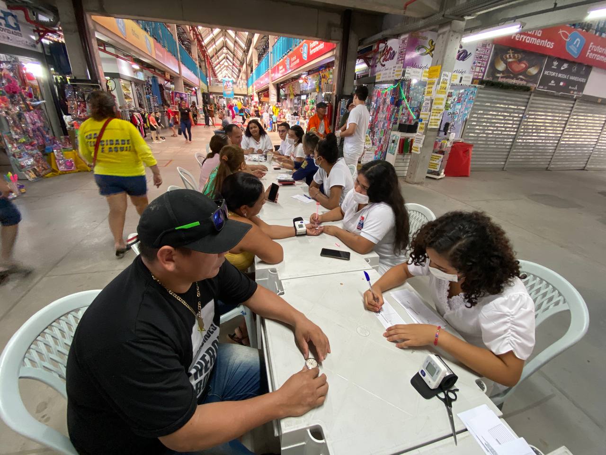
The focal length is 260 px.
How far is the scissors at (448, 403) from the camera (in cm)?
86.6
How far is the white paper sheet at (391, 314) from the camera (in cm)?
119.6
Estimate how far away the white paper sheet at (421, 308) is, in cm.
126.8
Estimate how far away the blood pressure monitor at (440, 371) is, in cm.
88.2
